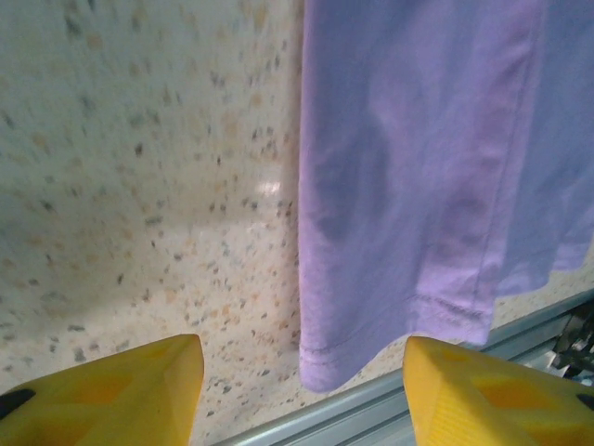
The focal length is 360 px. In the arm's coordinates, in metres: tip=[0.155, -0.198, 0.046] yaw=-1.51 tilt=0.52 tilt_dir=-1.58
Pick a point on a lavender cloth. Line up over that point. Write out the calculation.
Lavender cloth: at (421, 135)
Where the gripper would land: (245, 276)
Gap right in the picture ≈ 0.071 m
Gap up in the picture ≈ 0.040 m
Picture right, in the arm's axes = (cos(yaw), sin(yaw)) = (cos(-1.51), sin(-1.51)) = (0.061, -0.998)
Picture up, in the arm's axes = (-sin(yaw), cos(yaw)) = (0.998, 0.061)
Move = gap right · picture right + gap up · picture up = 0.071 · (0.061, -0.998) + 0.040 · (0.998, 0.061) = (0.044, -0.068) m
New position = tip + move = (0.155, -0.198) + (0.044, -0.068) = (0.199, -0.266) m
Distance to move = √(0.044² + (-0.068)²) = 0.081 m
Lined up to begin with (within 0.02 m)? 0.081 ≥ 0.02, so no
